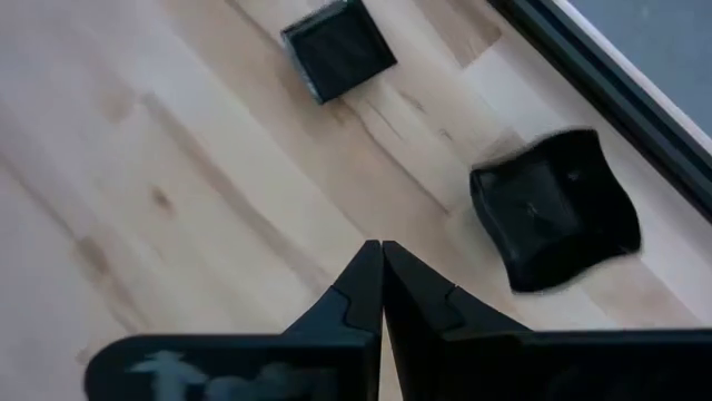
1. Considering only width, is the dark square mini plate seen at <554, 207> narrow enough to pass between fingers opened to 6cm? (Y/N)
N
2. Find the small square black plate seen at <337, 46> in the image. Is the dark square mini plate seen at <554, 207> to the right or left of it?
right
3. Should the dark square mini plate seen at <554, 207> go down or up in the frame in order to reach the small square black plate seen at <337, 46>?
up
